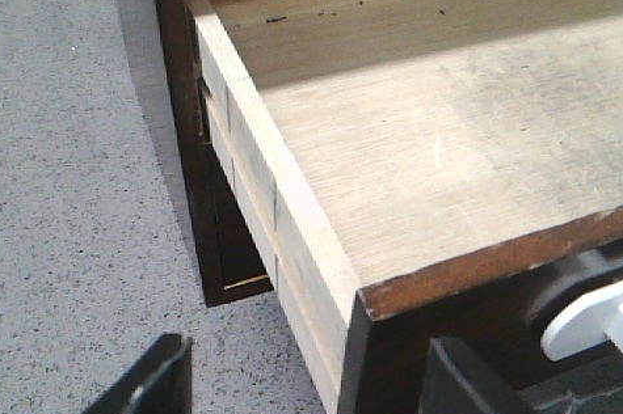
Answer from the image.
> how much further does the gripper need to advance to be level with the drawer at column 450, row 109
Use metres. Leave out the unit.
0.203
> In the gripper frame, what's the up/down move from the current aim to the drawer at column 450, row 109 (metres)?
up 0.004
> Tell me if the drawer at column 450, row 109 is further right than the fingers.
Yes
